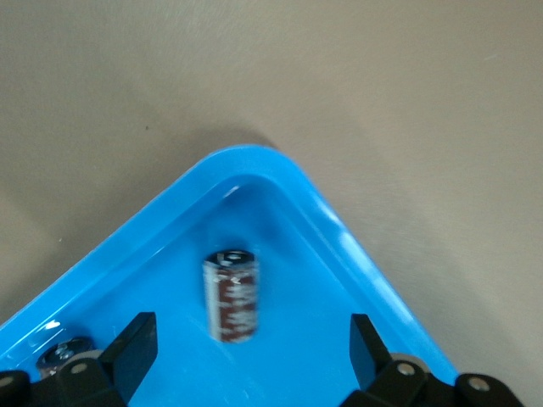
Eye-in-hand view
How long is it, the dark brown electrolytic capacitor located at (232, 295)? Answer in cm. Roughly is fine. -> 5 cm
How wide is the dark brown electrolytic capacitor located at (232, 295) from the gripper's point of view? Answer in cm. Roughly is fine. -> 3 cm
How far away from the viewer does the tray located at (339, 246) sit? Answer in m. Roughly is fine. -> 0.17 m
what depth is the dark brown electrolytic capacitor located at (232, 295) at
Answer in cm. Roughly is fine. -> 18 cm
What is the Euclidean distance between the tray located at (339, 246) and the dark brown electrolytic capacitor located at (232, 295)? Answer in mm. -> 65 mm
